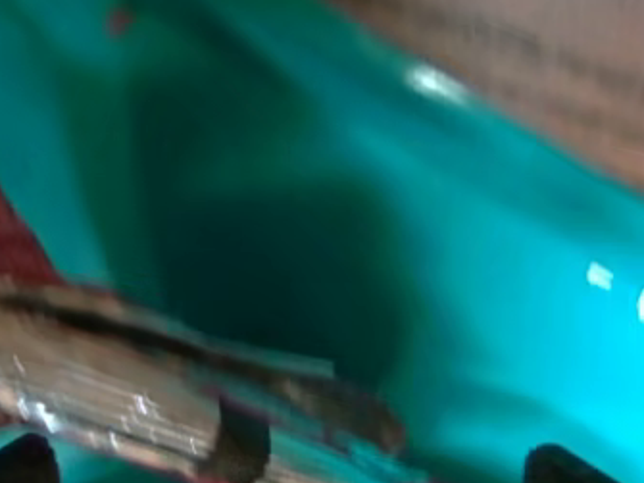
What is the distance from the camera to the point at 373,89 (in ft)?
0.375

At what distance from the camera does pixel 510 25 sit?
11.4 cm

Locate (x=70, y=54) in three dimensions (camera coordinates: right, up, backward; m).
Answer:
(-0.045, 0.033, -0.110)

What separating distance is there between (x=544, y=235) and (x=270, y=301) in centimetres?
5.8

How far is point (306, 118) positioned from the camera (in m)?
0.117

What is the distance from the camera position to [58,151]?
0.117 meters

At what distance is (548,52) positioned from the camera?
0.116 meters

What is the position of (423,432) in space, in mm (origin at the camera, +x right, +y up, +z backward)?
(24, -46, -150)

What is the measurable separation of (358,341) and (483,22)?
6.9cm

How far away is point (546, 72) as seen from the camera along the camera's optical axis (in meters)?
0.118

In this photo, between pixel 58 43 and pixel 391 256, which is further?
pixel 391 256

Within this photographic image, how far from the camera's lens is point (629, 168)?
12.7cm

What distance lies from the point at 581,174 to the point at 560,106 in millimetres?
14

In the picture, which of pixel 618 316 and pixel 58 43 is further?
pixel 618 316

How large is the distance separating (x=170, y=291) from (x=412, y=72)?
66mm

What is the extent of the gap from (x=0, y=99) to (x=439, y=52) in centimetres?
8.1

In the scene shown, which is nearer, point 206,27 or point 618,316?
point 206,27

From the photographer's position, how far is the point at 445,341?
0.139 metres

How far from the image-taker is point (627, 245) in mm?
128

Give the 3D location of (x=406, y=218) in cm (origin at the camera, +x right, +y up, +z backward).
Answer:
(1.7, 0.5, -12.6)
